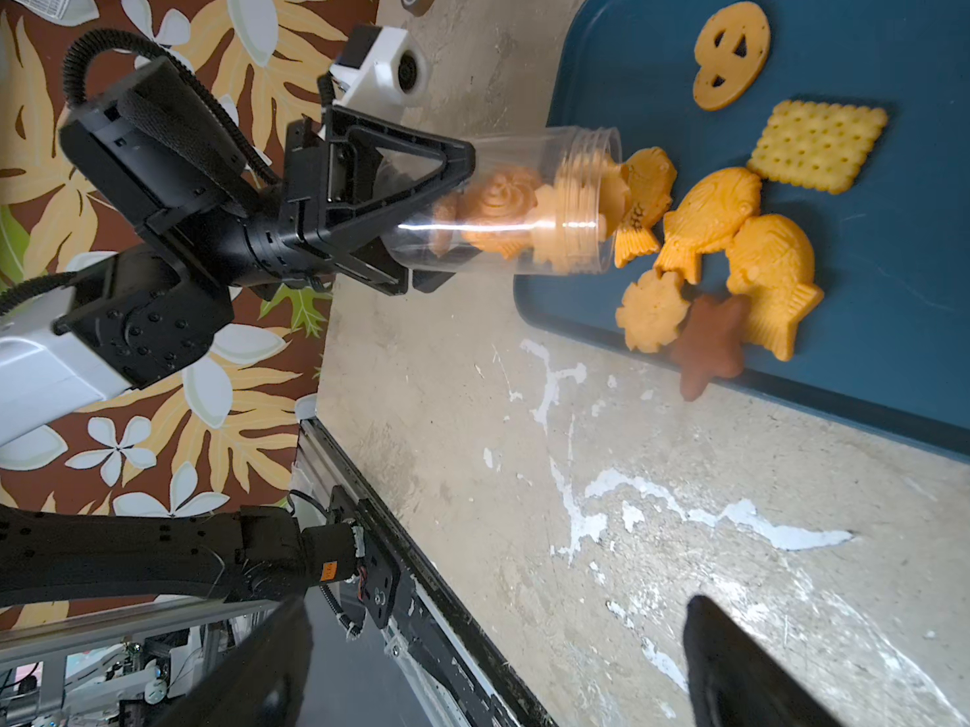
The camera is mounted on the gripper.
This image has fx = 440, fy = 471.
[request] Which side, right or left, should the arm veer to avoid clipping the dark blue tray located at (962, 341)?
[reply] Left.
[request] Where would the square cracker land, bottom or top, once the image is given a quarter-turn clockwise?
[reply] Bottom.
